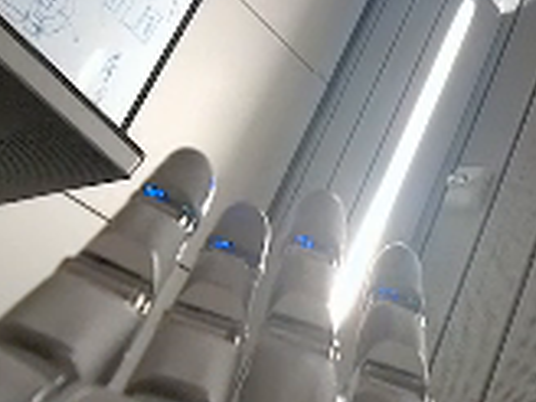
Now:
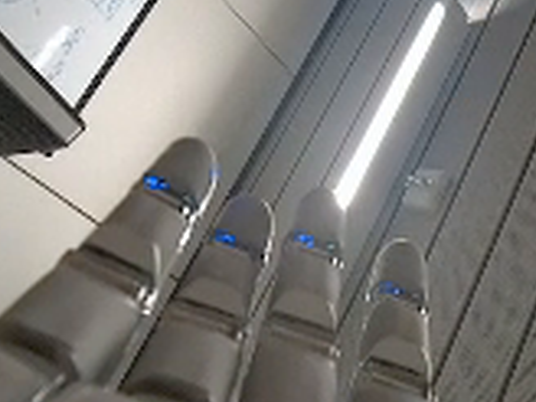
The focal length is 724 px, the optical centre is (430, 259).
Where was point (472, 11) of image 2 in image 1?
[502, 3]
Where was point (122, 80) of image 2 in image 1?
[162, 101]
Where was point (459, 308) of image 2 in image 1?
[509, 303]
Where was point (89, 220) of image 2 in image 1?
hidden
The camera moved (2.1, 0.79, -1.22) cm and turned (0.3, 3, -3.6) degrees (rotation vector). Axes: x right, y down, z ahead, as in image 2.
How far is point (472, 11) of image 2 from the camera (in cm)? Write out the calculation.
In image 1: (502, 3)
Lens distortion: small, but non-square pixels can throw off triangulation
Depth ≈ 241.9 cm
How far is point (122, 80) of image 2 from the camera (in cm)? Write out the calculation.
In image 1: (162, 101)
Lens distortion: small, but non-square pixels can throw off triangulation
Depth ≈ 232.3 cm
